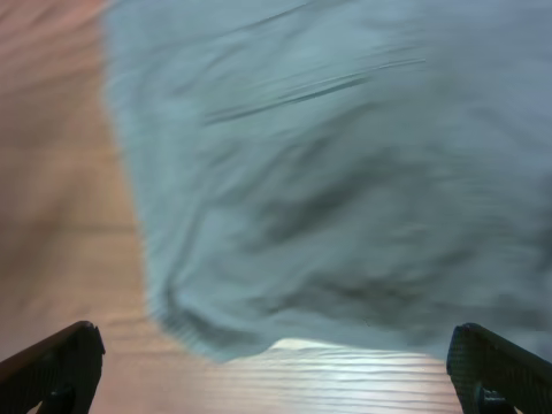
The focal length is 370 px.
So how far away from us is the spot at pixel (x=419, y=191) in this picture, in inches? approx. 11.3in
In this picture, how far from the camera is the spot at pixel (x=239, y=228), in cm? approx. 32.8cm
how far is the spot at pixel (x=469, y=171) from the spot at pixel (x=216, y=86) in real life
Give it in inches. approx. 8.1in
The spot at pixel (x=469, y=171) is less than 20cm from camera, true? no
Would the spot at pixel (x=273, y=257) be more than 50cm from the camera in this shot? no
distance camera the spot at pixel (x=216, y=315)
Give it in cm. approx. 35.5cm
